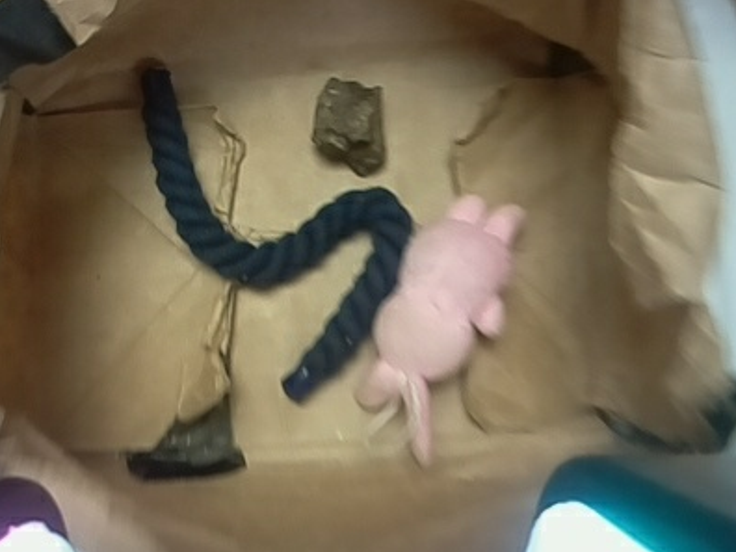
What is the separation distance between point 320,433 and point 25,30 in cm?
18.3

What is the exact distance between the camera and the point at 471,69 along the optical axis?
277mm

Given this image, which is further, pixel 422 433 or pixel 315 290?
pixel 315 290

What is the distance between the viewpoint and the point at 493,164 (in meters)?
0.271

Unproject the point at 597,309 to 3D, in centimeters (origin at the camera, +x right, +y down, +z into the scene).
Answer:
(9.6, 1.4, 26.8)

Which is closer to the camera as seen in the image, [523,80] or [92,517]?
[92,517]

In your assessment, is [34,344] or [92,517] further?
[34,344]

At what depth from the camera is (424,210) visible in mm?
274

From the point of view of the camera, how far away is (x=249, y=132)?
272mm

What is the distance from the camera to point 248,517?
22.2 centimetres

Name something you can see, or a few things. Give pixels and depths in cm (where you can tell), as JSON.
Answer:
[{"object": "pink toy", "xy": [448, 296], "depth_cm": 23.3}, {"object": "rope", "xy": [272, 246]}]

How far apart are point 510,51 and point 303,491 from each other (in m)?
0.205

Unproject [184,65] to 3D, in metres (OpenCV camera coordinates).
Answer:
(-0.079, -0.093, 0.264)

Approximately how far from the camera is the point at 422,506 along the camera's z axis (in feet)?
0.729

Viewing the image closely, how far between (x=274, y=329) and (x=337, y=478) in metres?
0.067

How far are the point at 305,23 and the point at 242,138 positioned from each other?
0.055 metres

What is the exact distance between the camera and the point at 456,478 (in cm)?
24.3

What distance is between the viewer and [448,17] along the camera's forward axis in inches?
10.45
